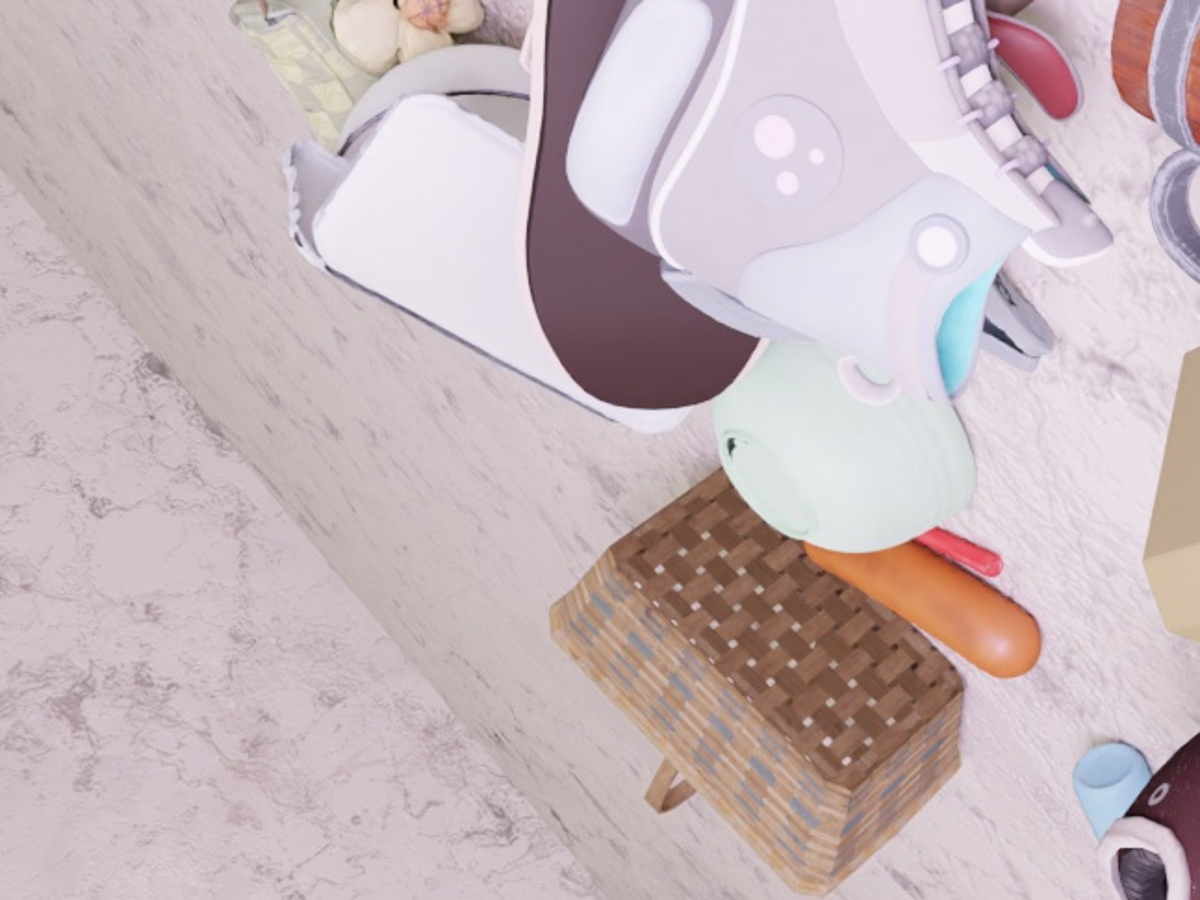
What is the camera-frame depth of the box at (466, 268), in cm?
80.1
